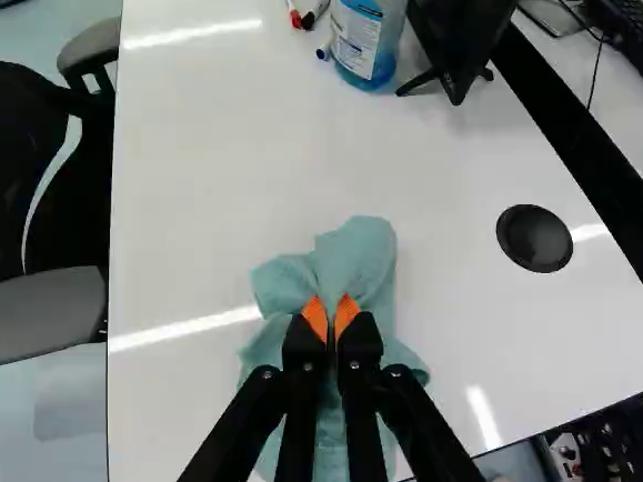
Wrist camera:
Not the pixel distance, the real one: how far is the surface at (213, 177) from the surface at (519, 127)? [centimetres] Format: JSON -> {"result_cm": 42.6}
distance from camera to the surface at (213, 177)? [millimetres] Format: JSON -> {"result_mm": 351}
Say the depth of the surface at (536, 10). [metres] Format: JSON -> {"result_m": 0.471}
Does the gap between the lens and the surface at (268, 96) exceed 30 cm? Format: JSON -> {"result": true}
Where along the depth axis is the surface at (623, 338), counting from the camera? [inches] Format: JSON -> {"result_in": 10.1}
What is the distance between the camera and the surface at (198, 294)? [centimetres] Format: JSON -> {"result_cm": 28.5}
